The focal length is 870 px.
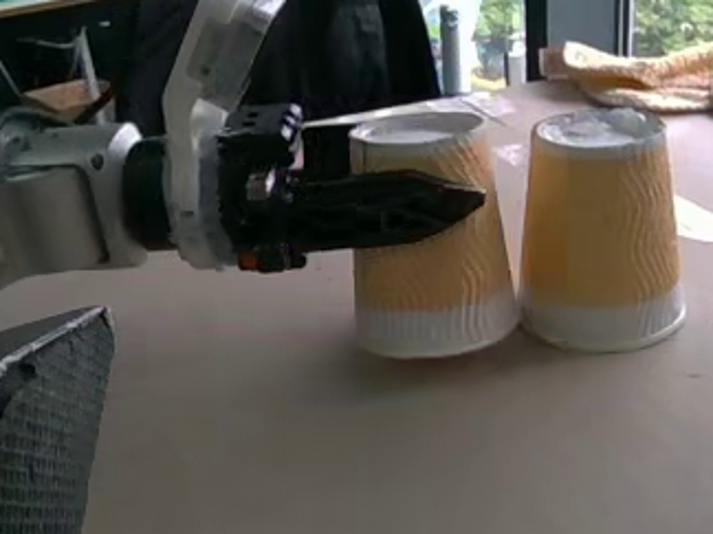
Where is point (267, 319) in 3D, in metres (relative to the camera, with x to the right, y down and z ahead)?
(-0.042, 0.024, 0.403)

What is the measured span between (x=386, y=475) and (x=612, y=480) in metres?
0.076

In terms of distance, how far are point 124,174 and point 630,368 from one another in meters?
0.216

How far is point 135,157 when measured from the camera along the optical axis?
13.68 inches

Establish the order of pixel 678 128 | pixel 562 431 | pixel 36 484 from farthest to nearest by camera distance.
pixel 678 128 → pixel 562 431 → pixel 36 484

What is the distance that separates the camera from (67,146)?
35.0 centimetres

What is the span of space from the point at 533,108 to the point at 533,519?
472 millimetres

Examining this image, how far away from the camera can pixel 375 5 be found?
3.258ft

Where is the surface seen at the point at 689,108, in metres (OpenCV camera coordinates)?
(0.250, -0.119, 0.652)

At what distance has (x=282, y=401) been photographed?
13.64 inches

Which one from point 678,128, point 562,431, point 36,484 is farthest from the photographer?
point 678,128

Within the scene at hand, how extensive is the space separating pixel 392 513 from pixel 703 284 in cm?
20.1

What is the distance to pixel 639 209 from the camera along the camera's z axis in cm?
34.8

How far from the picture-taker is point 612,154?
0.346 m

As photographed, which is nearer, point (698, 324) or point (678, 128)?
point (698, 324)

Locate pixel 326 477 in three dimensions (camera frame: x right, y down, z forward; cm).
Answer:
(-1.1, 7.4, 30.7)

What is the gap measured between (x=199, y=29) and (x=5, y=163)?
0.095 metres

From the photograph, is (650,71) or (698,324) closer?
(698,324)

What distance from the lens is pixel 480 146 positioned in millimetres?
352

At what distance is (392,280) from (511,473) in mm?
94

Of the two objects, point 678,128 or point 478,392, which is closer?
point 478,392

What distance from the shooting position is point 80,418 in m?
0.090

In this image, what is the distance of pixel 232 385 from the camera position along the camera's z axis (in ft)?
1.165
